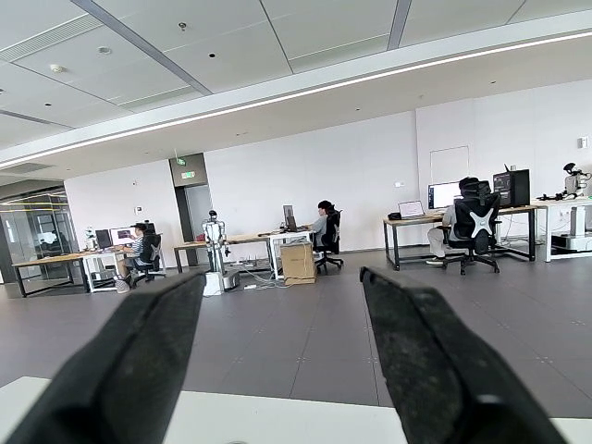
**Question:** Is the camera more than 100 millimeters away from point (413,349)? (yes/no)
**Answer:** No.

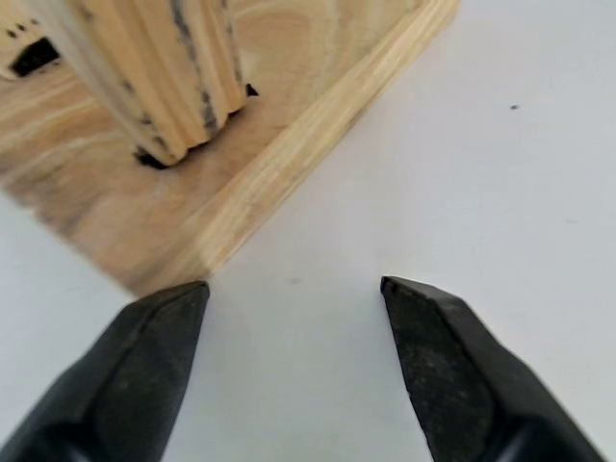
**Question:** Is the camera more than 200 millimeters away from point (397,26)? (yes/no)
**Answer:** No.

